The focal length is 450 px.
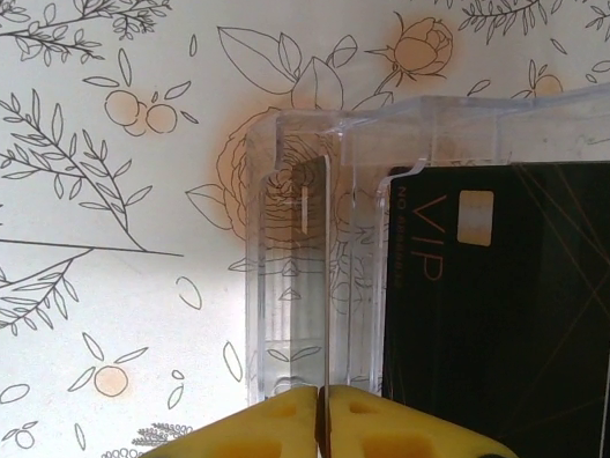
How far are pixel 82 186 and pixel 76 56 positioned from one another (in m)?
0.035

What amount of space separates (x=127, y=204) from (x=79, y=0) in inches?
2.14

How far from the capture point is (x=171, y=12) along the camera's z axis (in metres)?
0.123

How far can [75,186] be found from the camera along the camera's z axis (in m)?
0.124

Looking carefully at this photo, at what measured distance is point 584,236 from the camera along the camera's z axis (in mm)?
73

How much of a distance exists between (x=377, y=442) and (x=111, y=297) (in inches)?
3.52

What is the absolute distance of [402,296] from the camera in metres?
0.109

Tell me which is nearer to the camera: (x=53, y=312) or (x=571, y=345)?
(x=571, y=345)

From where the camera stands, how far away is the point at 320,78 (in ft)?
0.432

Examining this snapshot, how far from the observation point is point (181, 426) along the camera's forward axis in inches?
5.33

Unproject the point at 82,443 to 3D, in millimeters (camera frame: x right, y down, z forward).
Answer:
(-65, 62, 131)

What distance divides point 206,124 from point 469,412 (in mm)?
99

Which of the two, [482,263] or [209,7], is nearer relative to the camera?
[482,263]

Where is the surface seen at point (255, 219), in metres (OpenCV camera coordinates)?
(-0.014, -0.003, 0.132)

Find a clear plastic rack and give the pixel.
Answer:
(290, 189)

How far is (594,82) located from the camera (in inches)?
5.76

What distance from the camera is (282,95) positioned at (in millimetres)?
130
